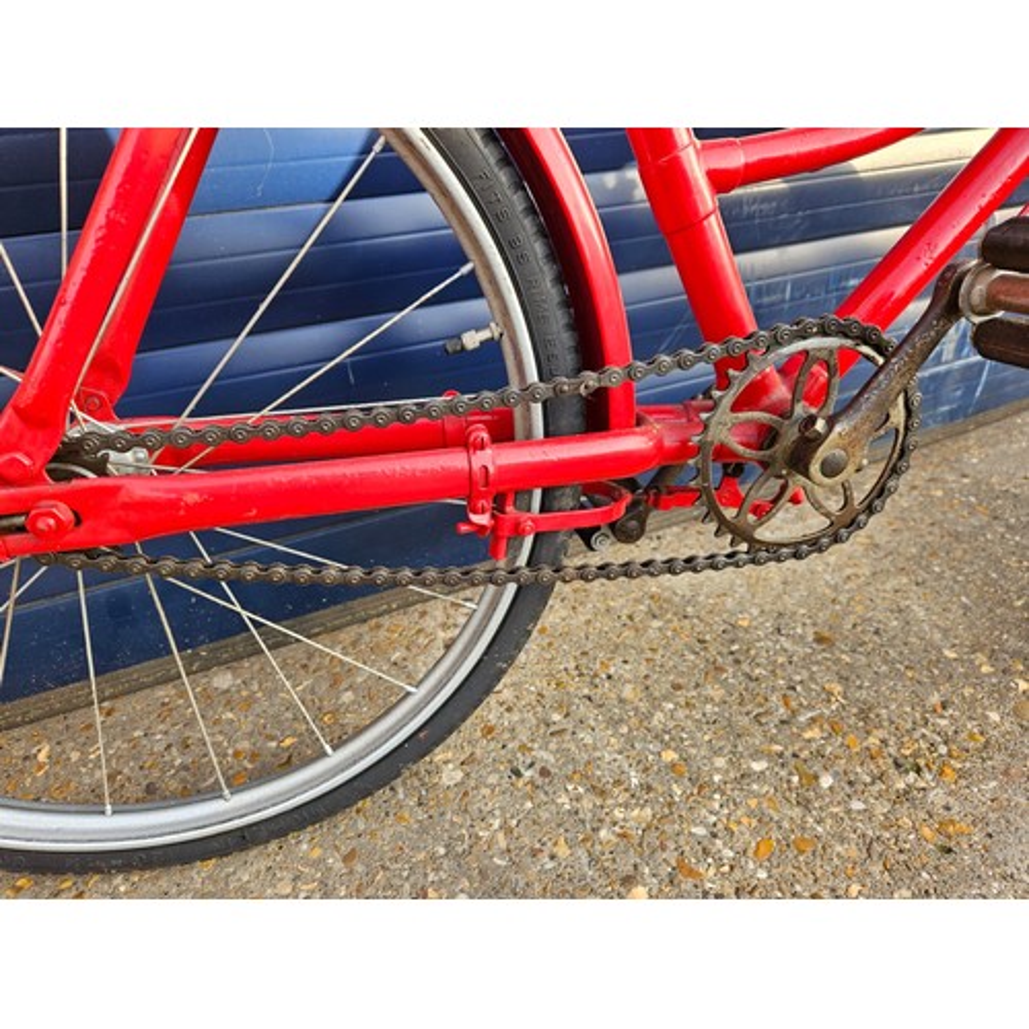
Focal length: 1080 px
I'd like to know the width of the chainring at pixel x=778, y=435. Answer in centimeters.
Answer:
17.8 centimetres
gripper aperture needed for the crank arm at pixel x=877, y=394 (centimeters)?
Answer:
2.5 centimetres
What is the real-world size of the bicycle chain at pixel x=470, y=408 at its longest (centimeters)?
Answer:
59.7 centimetres
Give me a length estimate for the crank arm at pixel x=877, y=394. Answer in centimeters.
Answer:
18.8 centimetres
